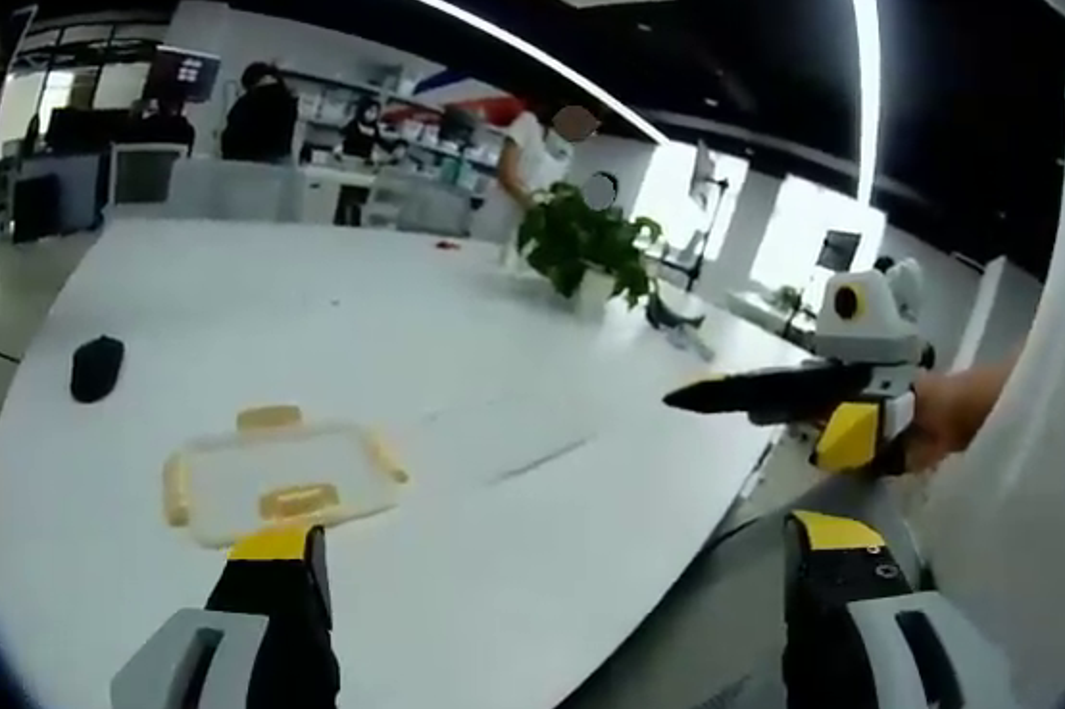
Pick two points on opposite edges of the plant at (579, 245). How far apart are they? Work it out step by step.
Actual size ≈ 31.3 cm
Opposite edges: (522, 221), (646, 274)
Size in pixels = √((646 − 522)² + (274 − 221)²) = 135 px
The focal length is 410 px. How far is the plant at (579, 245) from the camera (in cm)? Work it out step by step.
Depth = focal length × actual size / size in pixels = 410 × 31.3 / 135 = 95.1 cm
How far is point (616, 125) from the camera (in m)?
5.601
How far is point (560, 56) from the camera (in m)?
3.972
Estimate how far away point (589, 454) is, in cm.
44.3
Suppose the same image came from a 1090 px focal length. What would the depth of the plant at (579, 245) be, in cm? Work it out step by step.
Depth = focal length × actual size / size in pixels = 1090 × 31.3 / 135 = 252.7 cm
